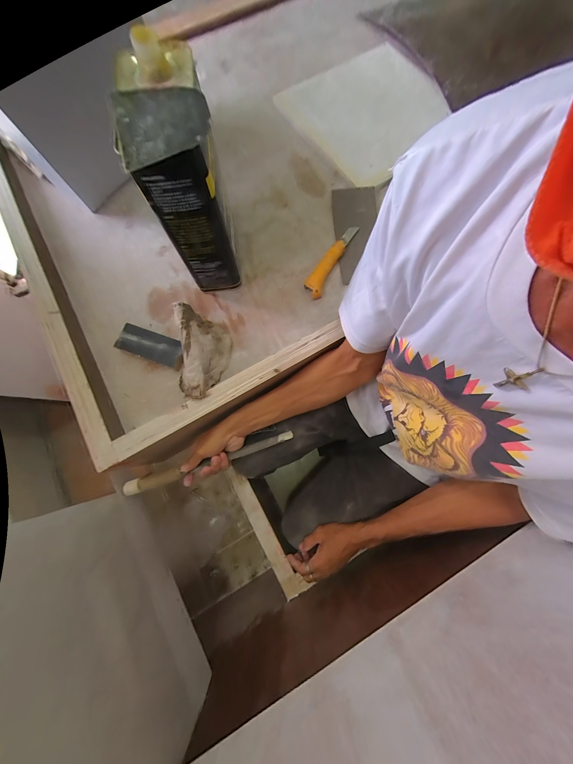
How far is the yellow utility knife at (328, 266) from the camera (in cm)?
48.4
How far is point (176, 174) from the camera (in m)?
0.33
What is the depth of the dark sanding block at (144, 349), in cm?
44.7
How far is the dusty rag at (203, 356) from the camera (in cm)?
42.7
